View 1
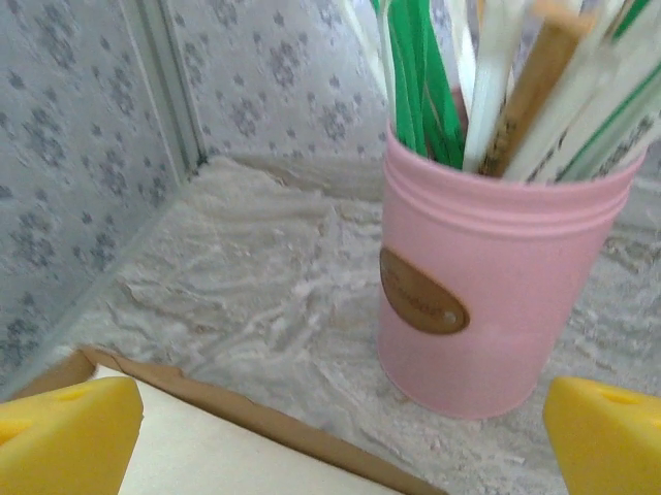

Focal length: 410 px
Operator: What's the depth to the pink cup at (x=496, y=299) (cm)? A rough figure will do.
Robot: 17 cm
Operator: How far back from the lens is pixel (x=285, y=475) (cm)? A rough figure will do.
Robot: 18 cm
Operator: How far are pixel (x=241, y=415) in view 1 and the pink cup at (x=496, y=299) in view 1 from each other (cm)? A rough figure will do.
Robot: 13 cm
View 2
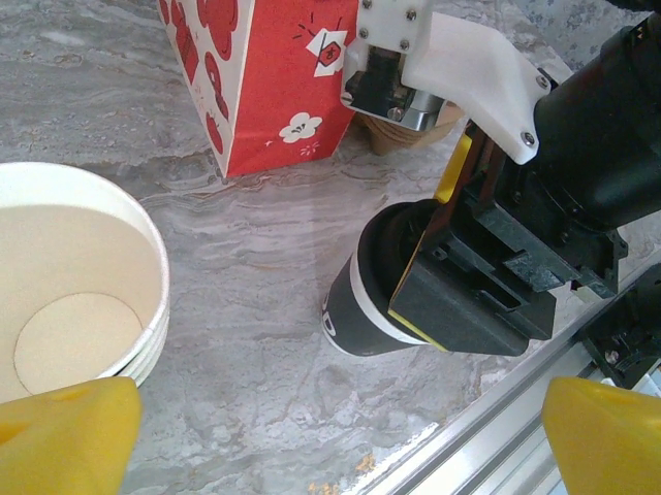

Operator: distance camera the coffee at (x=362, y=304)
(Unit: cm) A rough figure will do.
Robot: 23 cm
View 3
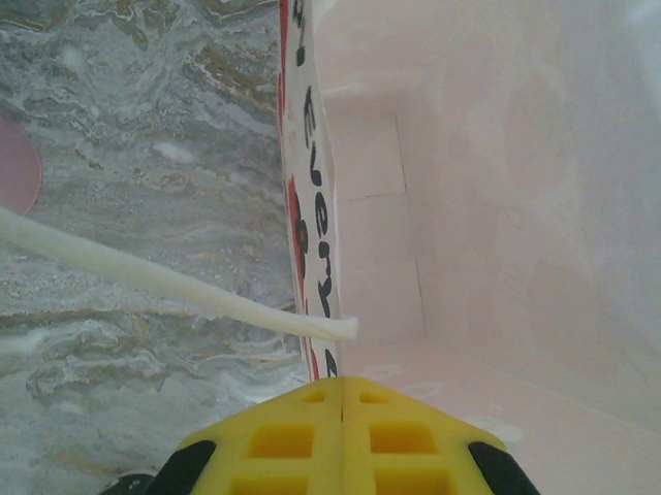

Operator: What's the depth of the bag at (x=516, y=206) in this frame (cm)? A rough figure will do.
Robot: 25 cm
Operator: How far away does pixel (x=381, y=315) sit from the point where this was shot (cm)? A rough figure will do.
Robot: 35 cm
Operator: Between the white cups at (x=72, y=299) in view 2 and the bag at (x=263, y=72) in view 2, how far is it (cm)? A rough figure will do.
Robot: 18 cm
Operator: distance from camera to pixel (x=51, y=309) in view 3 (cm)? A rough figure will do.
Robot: 32 cm
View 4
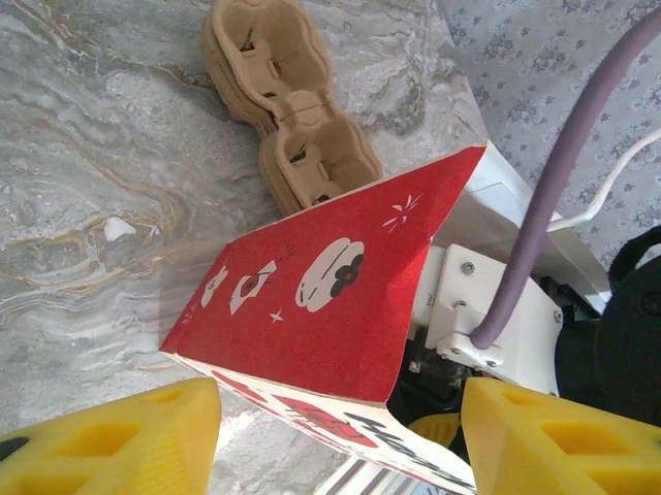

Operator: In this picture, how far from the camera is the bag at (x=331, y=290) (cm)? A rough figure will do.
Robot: 17 cm
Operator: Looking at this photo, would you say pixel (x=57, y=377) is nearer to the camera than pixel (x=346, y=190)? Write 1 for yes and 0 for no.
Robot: 1
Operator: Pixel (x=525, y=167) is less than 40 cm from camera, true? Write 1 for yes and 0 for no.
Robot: 0
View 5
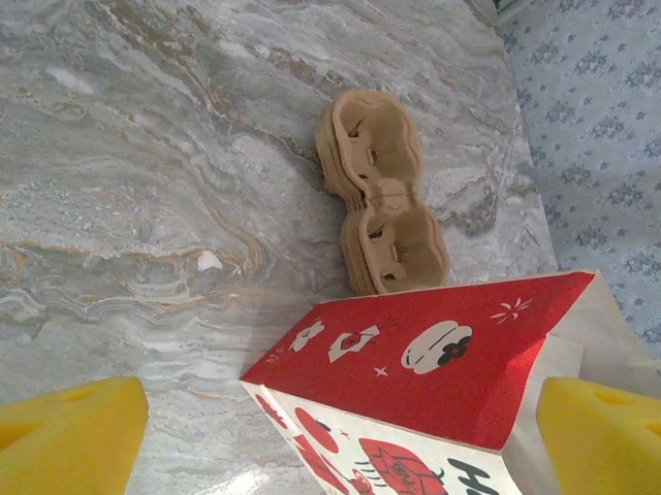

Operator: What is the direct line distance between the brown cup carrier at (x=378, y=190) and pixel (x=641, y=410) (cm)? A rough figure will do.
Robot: 33 cm
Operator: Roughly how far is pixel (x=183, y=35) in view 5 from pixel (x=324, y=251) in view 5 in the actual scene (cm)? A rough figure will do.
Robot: 25 cm
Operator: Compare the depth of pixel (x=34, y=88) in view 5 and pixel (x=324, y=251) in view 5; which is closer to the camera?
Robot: pixel (x=34, y=88) in view 5
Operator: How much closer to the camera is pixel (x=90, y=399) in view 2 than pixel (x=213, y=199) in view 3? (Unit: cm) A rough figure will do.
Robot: 27 cm
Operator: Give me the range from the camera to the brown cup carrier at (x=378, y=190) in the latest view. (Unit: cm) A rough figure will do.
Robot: 39 cm
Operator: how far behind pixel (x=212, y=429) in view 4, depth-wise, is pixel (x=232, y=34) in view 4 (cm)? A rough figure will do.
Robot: 26 cm
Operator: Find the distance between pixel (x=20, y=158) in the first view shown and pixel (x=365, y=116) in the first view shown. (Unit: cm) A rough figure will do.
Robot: 34 cm
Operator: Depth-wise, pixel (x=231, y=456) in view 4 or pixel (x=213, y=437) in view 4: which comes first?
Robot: pixel (x=213, y=437) in view 4
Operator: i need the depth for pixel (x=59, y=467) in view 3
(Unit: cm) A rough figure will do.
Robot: 32 cm
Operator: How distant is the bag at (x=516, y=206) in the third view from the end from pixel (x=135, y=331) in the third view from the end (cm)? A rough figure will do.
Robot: 30 cm
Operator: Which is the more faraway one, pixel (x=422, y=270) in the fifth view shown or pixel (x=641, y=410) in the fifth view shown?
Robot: pixel (x=422, y=270) in the fifth view shown
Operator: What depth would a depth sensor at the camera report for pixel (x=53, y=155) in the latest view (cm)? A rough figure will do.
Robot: 30 cm
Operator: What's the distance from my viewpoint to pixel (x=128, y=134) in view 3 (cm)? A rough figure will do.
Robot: 34 cm
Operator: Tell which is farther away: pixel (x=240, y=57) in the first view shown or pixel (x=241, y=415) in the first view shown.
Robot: pixel (x=240, y=57) in the first view shown
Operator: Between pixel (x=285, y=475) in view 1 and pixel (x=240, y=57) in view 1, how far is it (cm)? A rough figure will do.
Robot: 44 cm
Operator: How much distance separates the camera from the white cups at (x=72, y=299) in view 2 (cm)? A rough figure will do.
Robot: 22 cm
